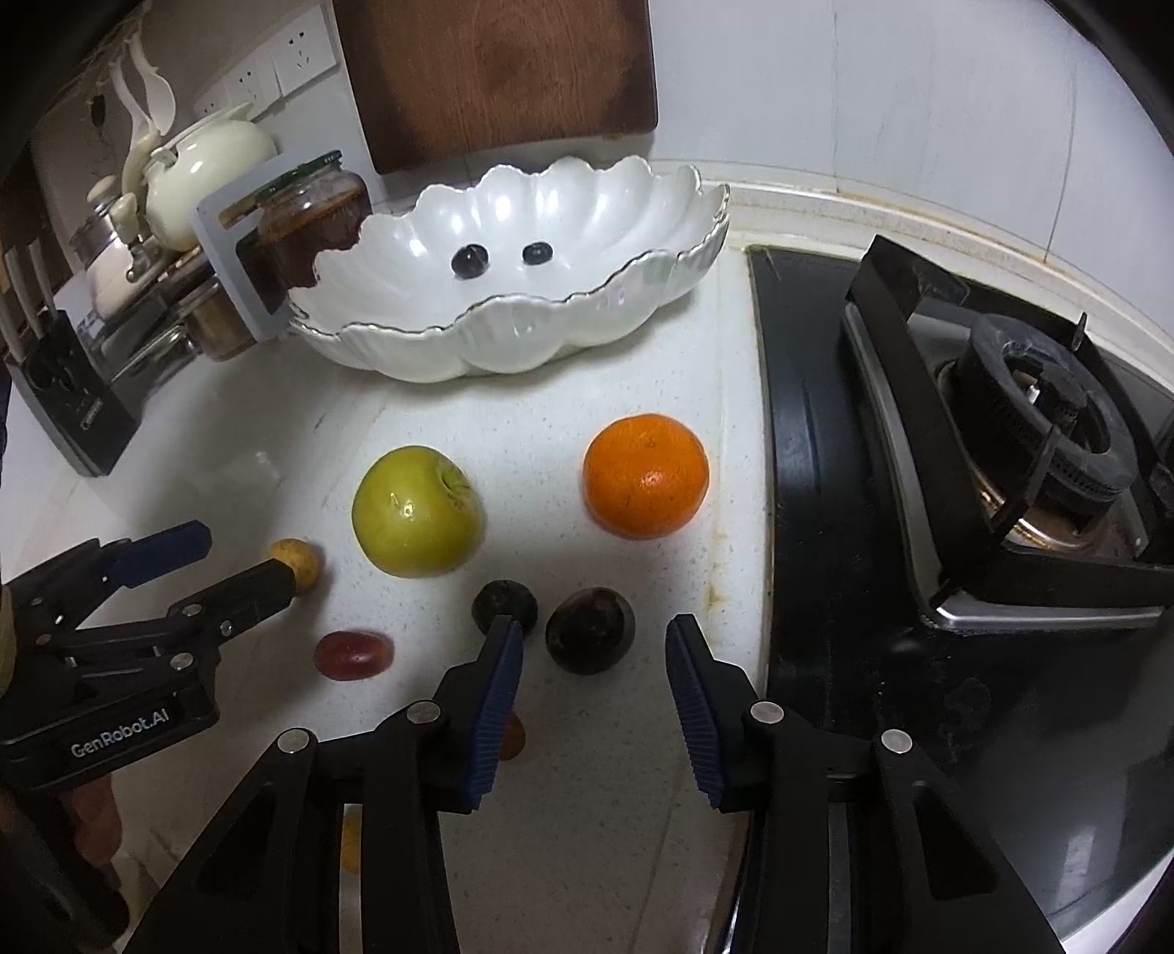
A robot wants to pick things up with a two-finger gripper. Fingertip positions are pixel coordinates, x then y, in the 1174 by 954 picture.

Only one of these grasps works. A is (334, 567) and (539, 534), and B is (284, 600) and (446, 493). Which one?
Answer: A

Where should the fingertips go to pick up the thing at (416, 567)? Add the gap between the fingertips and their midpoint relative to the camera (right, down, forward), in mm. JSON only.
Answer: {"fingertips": [[360, 588], [496, 478]], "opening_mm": 69, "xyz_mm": [-63, 11, 165]}

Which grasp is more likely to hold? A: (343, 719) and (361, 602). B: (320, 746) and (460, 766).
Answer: A

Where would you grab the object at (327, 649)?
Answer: [[357, 616], [357, 709]]

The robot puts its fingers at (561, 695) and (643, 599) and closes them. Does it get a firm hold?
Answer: Yes

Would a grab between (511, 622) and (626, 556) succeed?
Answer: No

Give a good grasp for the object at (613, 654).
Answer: [[520, 667], [665, 608]]

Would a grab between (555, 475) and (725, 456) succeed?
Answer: Yes

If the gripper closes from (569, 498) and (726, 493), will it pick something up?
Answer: Yes

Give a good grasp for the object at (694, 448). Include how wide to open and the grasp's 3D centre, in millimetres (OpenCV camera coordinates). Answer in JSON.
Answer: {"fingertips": [[560, 500], [735, 490]], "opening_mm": 67, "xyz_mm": [20, -3, 169]}

